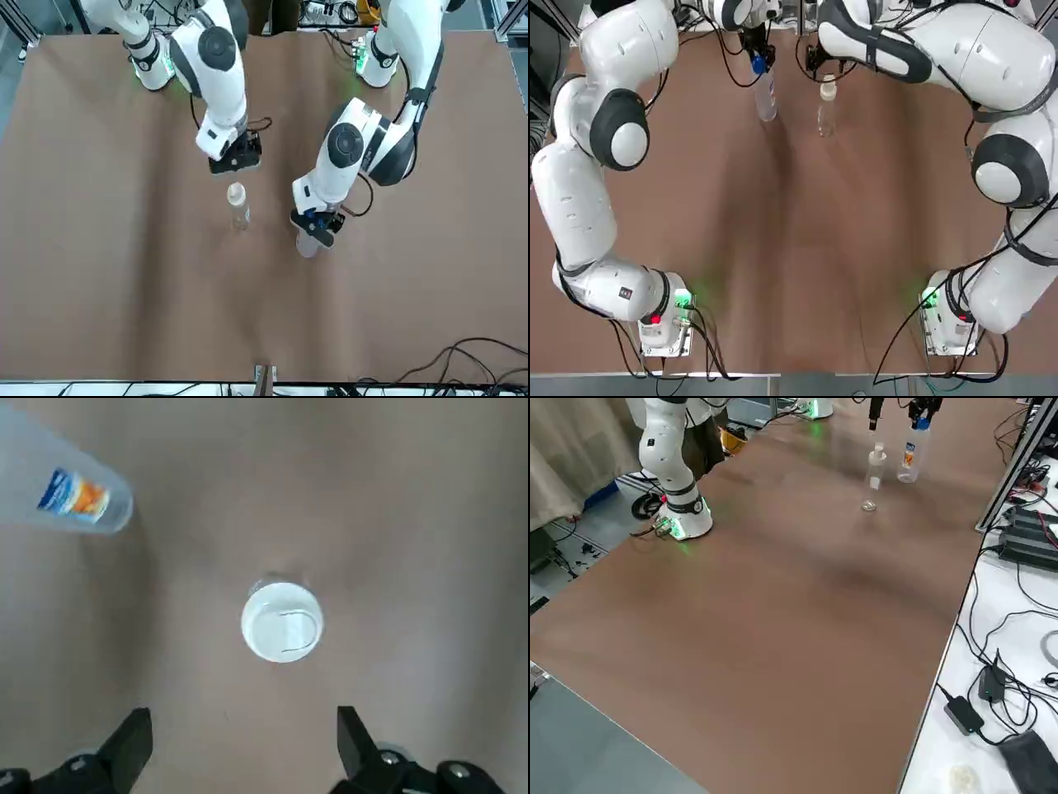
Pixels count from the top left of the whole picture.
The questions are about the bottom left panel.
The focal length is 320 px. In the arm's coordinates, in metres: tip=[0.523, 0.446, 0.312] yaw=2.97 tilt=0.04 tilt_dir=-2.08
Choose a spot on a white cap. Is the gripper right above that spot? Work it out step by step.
White cap: at (281, 622)
Going straight down, the gripper lands at: (257, 619)
Gap right in the picture ≈ 0.019 m
Gap up in the picture ≈ 0.035 m
Picture right, in the arm's axes = (cos(yaw), sin(yaw)) = (cos(2.97), sin(2.97)) = (-0.985, 0.171)
Picture up, in the arm's axes = (-sin(yaw), cos(yaw)) = (-0.171, -0.985)
Move = gap right * picture right + gap up * picture up = 0.019 * (-0.985, 0.171) + 0.035 * (-0.171, -0.985) = (-0.025, -0.031) m
Target = tip + move = (0.523, 0.446) + (-0.025, -0.031) = (0.498, 0.415) m
Length of the move = sqrt((-0.025)^2 + (-0.031)^2) = 0.040 m
Lined up (within 0.02 m)? 0.040 >= 0.02, so no
